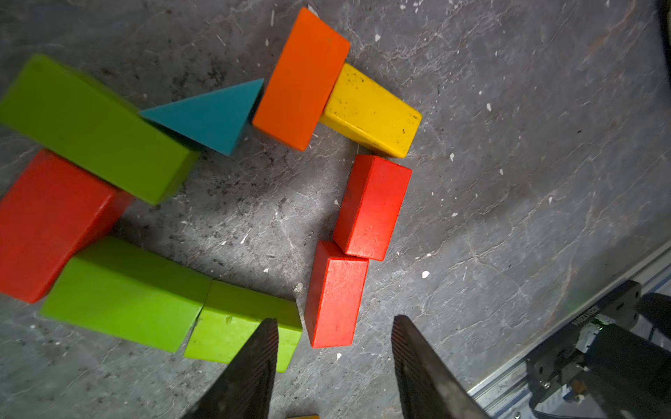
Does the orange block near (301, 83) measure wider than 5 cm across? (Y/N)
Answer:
N
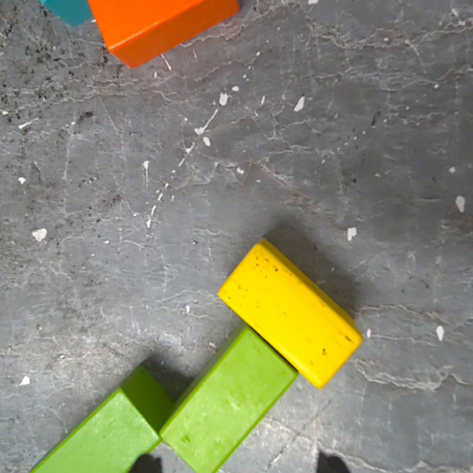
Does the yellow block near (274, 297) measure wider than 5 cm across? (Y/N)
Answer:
N
